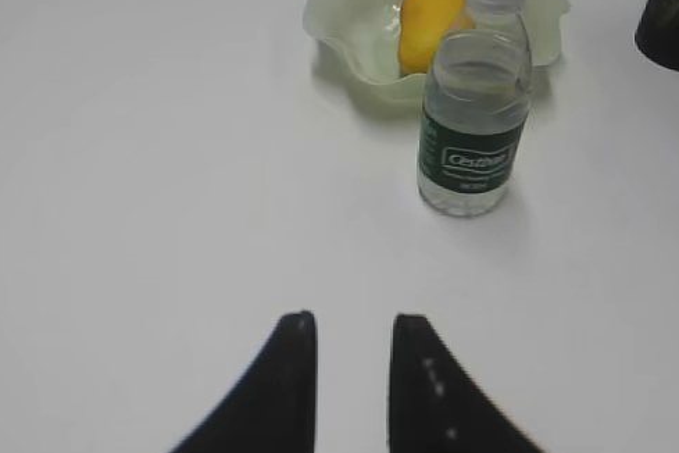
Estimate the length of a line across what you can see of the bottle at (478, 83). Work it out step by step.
Real size ~ 6.0 cm
Opposite edges: (426, 78), (529, 89)
Size in pixels = sqrt((529 - 426)**2 + (89 - 78)**2) = 104 px
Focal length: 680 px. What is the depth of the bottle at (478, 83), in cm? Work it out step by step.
Depth = focal length * real size / size in pixels = 680 * 6.0 / 104 = 39.2 cm
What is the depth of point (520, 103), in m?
0.398
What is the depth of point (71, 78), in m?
0.560
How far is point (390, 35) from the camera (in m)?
0.600
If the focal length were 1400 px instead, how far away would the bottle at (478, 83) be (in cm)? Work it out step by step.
Depth = focal length * real size / size in pixels = 1400 * 6.0 / 104 = 80.8 cm
